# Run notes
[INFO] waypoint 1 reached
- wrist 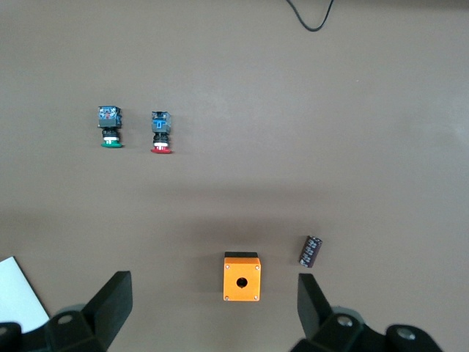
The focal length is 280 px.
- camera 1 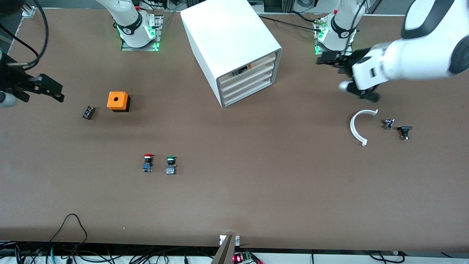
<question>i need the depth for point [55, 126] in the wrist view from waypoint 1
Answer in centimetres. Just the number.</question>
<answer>57.1</answer>
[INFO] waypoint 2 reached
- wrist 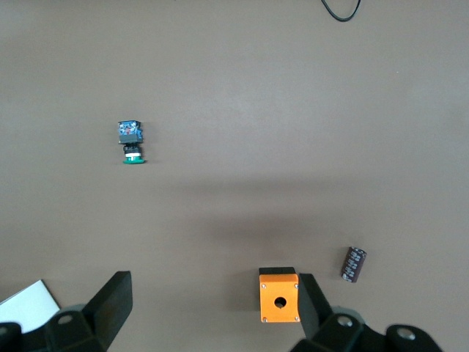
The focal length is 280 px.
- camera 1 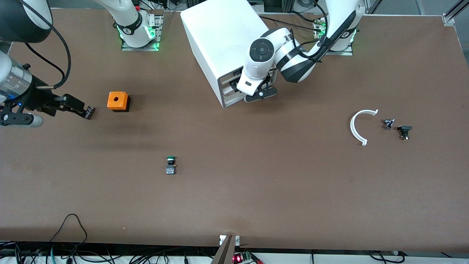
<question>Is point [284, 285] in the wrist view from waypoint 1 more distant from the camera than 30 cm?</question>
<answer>yep</answer>
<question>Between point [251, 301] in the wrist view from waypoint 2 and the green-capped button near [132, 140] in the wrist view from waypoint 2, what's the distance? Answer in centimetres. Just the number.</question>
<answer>39.6</answer>
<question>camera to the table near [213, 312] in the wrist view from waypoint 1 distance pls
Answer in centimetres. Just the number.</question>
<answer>63.2</answer>
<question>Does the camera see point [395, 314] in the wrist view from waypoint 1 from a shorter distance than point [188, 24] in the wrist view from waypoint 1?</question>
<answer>nope</answer>
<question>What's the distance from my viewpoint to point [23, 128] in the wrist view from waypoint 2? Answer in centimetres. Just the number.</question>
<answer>55.2</answer>
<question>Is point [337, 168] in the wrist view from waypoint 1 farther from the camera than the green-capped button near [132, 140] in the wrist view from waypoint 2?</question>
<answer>yep</answer>
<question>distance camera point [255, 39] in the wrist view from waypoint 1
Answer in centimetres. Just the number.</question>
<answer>56.0</answer>
